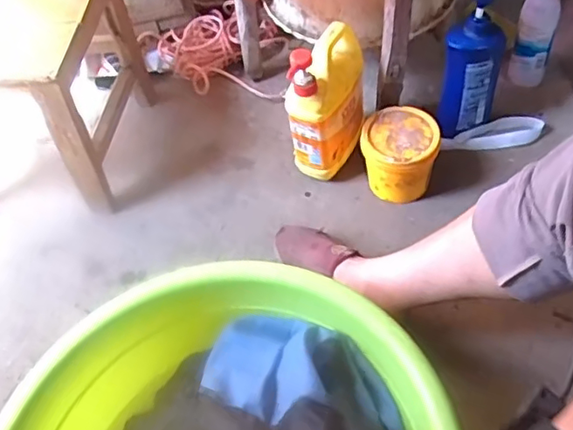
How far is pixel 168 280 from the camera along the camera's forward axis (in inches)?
24.82

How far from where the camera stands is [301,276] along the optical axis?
623mm

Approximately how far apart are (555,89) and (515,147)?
250mm

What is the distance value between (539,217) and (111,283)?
0.611 m

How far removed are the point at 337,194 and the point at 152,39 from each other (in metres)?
0.493

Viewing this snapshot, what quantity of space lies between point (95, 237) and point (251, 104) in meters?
0.350

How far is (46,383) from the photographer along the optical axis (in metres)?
0.589

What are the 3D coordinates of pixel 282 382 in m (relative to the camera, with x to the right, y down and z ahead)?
(-0.001, 0.165, 0.598)

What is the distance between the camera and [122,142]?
40.20 inches

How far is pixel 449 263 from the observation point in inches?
23.32

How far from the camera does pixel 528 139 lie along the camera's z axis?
911 millimetres

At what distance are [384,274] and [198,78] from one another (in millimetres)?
534

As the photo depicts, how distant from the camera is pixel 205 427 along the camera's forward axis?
595 mm

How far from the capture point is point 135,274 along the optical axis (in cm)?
87.5

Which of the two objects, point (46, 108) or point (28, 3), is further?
point (28, 3)

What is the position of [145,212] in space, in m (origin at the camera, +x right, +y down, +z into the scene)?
(-0.216, -0.007, 0.932)

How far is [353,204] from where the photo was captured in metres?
0.896

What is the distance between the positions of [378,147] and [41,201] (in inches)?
21.12

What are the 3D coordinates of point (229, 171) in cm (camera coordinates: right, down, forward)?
(-8.9, -7.5, 96.0)
